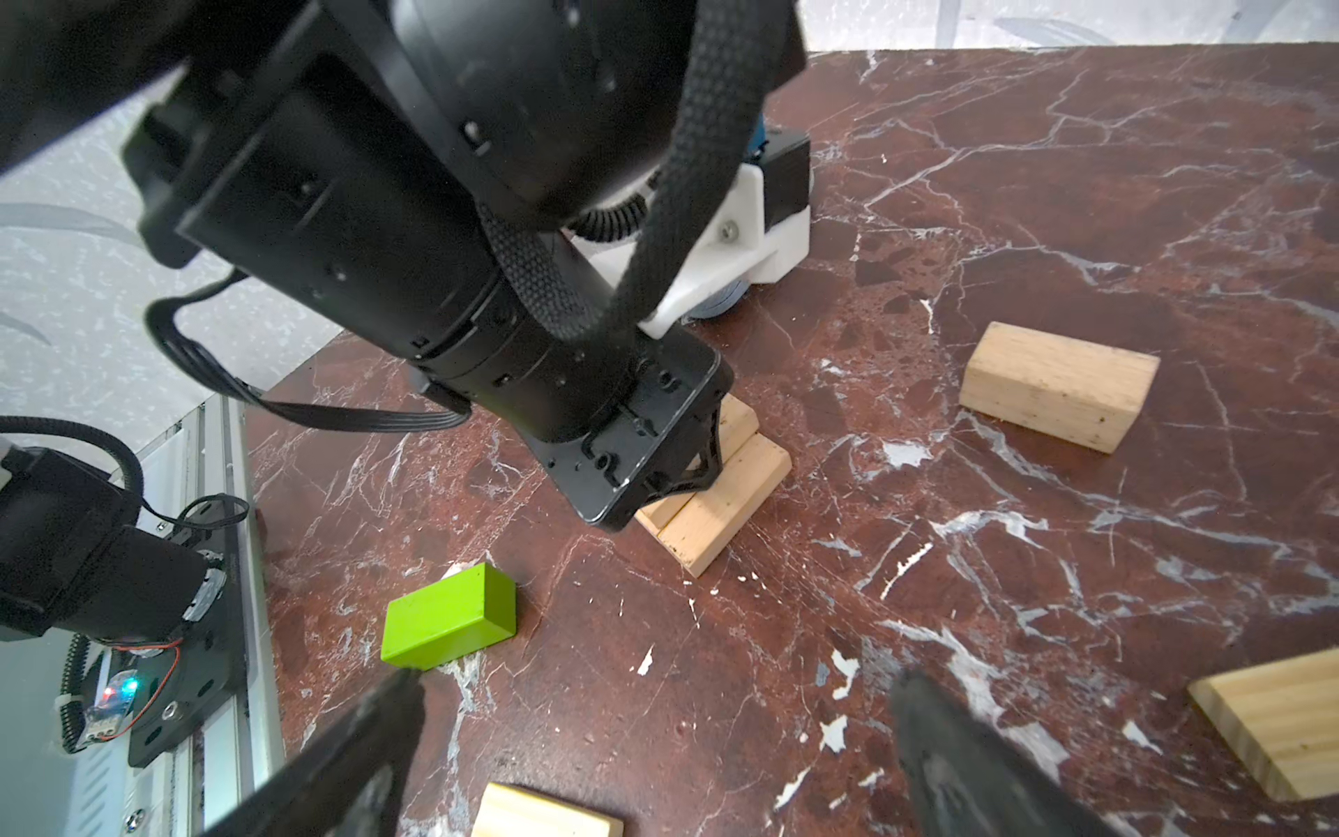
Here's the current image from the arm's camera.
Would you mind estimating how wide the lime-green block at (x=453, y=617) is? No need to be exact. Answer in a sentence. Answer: My estimate is 4cm.
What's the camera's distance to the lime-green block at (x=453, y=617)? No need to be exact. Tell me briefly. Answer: About 24cm from the camera.
